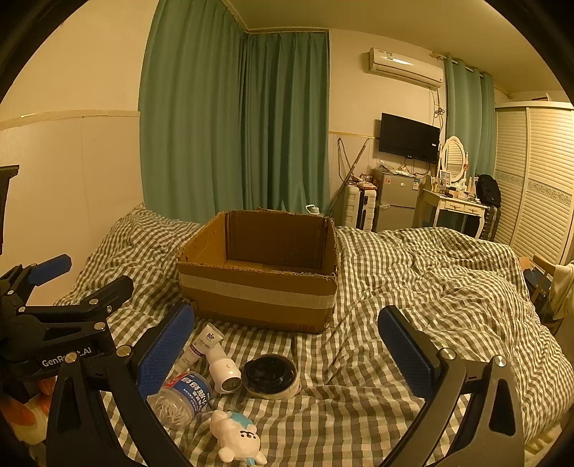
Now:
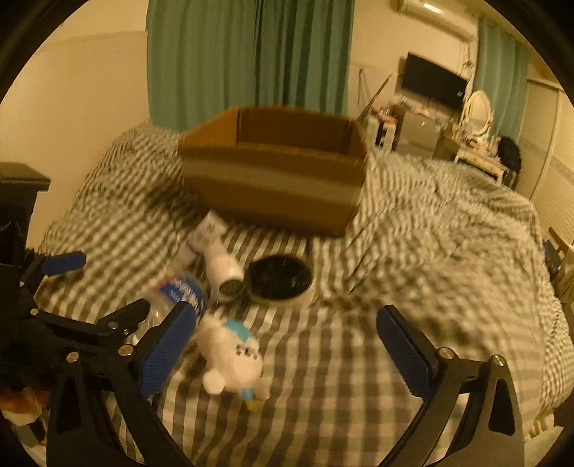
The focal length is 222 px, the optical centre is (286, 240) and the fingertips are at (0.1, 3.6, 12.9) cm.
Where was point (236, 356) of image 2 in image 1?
[241, 438]
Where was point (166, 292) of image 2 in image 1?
[179, 389]
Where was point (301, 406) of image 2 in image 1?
out of view
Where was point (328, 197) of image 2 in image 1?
[306, 306]
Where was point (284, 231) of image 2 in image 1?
[272, 330]
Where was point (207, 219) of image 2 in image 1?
[206, 329]
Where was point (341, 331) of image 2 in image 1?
[318, 416]
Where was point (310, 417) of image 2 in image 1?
out of view
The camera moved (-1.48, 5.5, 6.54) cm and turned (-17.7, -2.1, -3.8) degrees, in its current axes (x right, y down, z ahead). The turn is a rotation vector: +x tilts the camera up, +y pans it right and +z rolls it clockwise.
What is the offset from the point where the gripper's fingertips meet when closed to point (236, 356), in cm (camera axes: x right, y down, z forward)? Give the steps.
In image 1: (241, 438)
Lens distortion: too large to triangulate
Depth: about 13.1 cm
Right of the camera: about -3.4 cm
Down from the camera: about 7.7 cm
Offset = (right, down, depth) - fingertips = (-3.4, 7.7, 13.1) - (0.1, 3.6, 12.9) = (-3.5, 4.1, 0.2) cm
If I closed now, would that point be between the fingertips? no
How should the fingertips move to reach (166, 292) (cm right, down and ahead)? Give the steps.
In image 1: (179, 389)
Lens distortion: too large to triangulate
Depth: about 20.5 cm
Right of the camera: about -12.7 cm
Down from the camera: about 5.4 cm
Offset = (right, down, depth) - fingertips = (-12.7, 5.4, 20.5) - (0.1, 3.6, 12.9) = (-12.8, 1.8, 7.6) cm
If I closed now, would that point be between the fingertips? no
